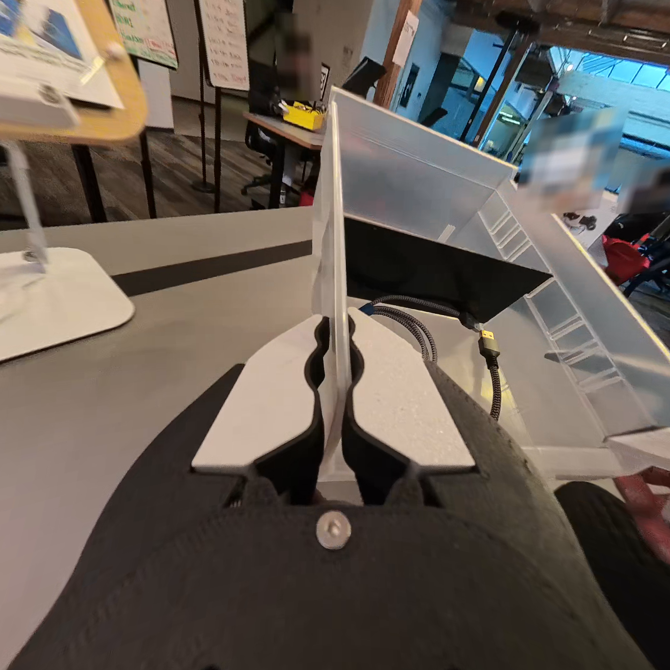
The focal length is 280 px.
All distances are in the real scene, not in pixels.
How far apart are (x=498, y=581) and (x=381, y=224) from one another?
1.102ft

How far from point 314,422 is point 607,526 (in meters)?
0.321

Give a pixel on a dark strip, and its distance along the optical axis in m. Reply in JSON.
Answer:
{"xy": [217, 264], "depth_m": 0.407}

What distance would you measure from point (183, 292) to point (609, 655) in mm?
391

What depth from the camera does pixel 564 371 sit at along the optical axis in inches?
8.44

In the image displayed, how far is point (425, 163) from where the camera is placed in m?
0.288

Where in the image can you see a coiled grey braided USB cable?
(420,326)

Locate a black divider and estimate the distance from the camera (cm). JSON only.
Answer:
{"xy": [417, 268], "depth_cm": 22.6}

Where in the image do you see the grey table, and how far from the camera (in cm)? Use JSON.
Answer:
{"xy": [145, 362], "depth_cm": 25.9}

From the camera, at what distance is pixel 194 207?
237.9cm

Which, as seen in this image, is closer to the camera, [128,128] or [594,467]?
[594,467]

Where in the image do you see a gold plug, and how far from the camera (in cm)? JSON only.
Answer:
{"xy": [489, 344], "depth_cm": 24.3}

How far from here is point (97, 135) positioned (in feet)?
0.725

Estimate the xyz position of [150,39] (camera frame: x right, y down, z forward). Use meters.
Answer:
(-0.633, -1.013, 0.965)

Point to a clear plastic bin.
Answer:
(417, 174)

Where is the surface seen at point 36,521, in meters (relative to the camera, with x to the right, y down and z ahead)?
(-0.174, 0.109, 0.164)

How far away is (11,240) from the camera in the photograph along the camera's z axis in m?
0.333

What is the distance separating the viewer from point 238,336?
314mm

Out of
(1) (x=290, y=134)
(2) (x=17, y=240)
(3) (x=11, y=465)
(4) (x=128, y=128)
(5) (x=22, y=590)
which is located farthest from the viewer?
(1) (x=290, y=134)

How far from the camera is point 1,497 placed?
0.550 ft

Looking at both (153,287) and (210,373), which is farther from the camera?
(153,287)

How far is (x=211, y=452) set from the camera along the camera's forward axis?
0.066 m

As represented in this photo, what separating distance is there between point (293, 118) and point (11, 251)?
8.996 ft
